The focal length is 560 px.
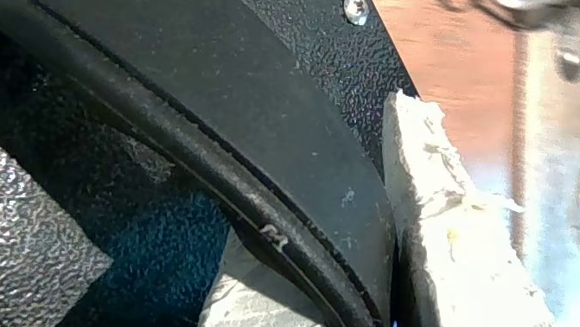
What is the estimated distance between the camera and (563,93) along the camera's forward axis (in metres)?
0.786

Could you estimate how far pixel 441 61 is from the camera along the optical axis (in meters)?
0.657

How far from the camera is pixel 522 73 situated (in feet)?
2.407

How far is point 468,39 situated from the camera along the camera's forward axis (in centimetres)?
67.9

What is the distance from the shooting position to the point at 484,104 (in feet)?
2.297

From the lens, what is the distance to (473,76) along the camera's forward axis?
0.688m

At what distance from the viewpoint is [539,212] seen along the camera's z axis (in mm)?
770
